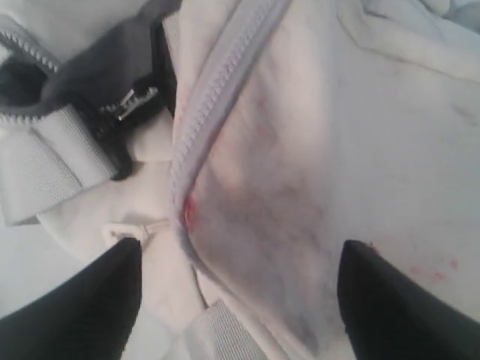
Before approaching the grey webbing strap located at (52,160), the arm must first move 9cm left and 1cm up.
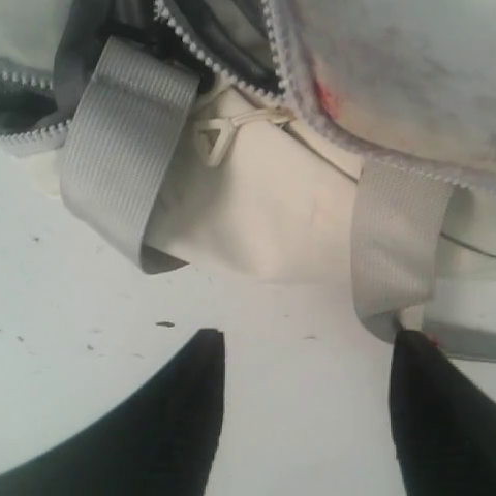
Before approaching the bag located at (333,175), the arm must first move 1cm right and 2cm up.
